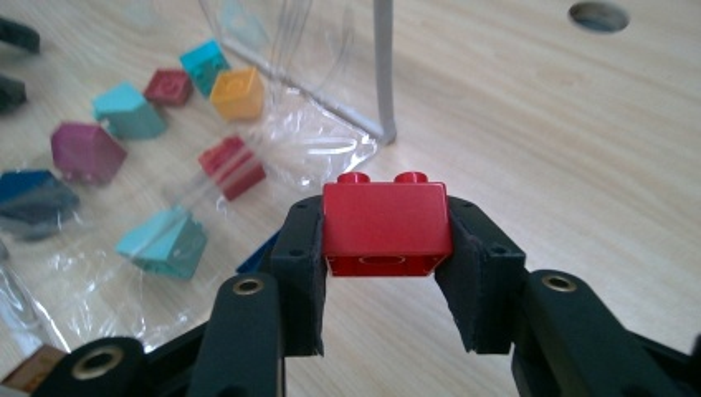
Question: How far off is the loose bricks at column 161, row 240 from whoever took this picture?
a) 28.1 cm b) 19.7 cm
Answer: b

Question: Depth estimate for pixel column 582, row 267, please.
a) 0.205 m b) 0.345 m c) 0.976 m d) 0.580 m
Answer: a

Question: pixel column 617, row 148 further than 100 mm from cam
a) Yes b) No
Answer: a

